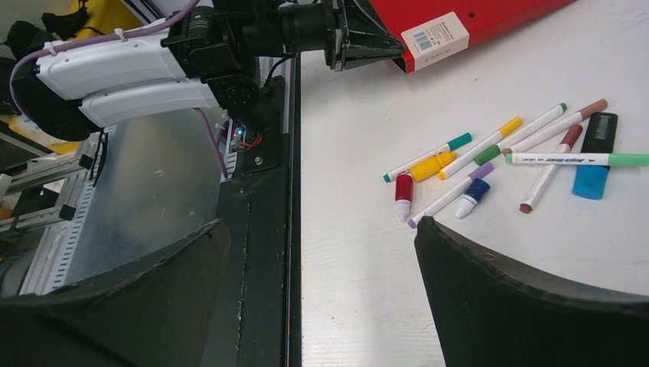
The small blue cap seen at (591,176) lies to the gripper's right.
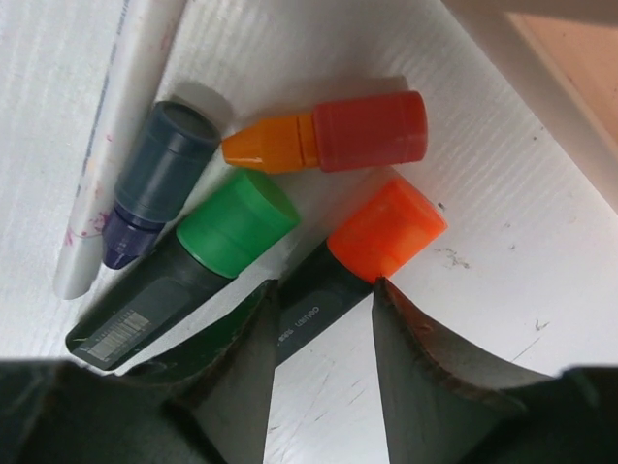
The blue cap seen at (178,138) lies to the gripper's left.
